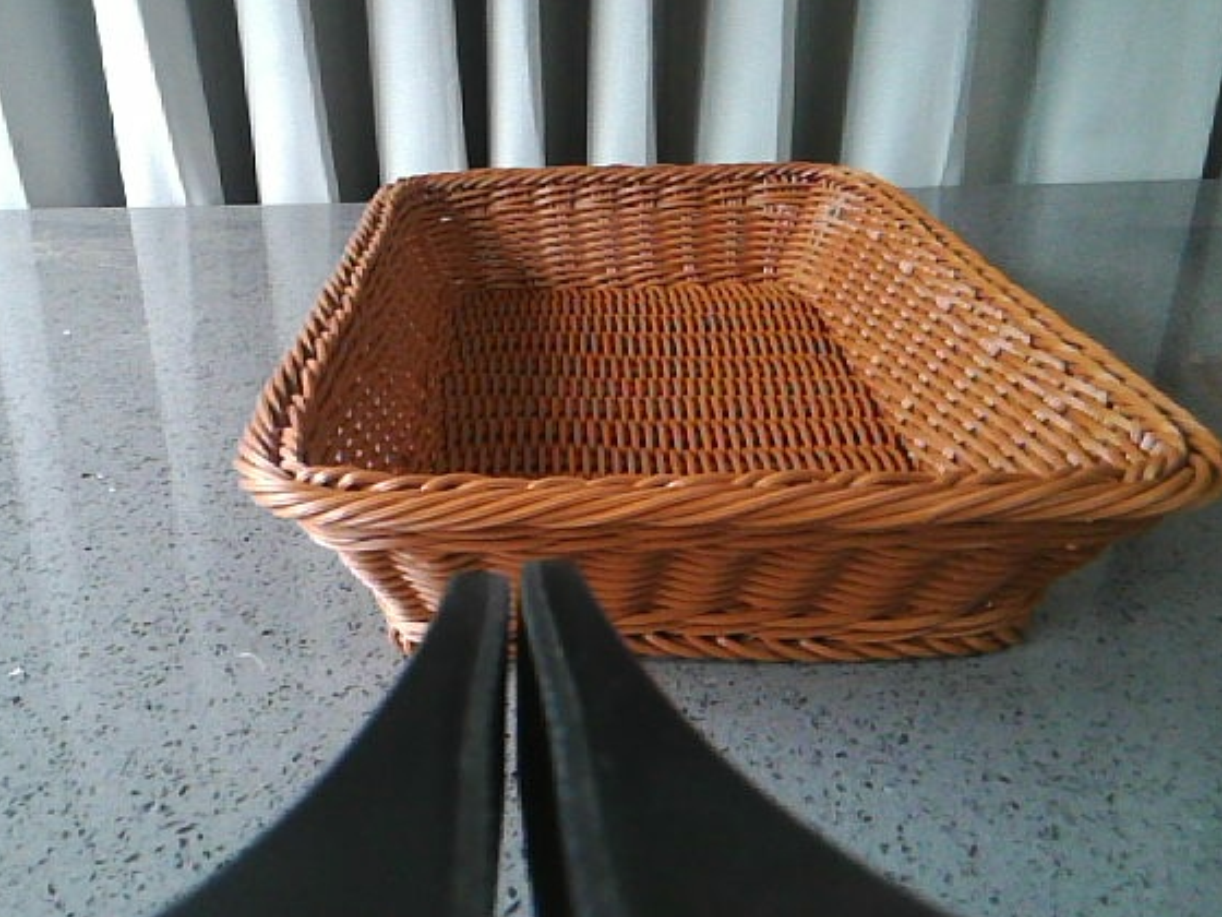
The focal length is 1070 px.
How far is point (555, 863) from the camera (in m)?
0.077
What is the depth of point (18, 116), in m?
0.739
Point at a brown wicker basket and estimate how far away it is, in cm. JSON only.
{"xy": [740, 389], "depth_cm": 43.2}
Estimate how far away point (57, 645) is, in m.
0.307
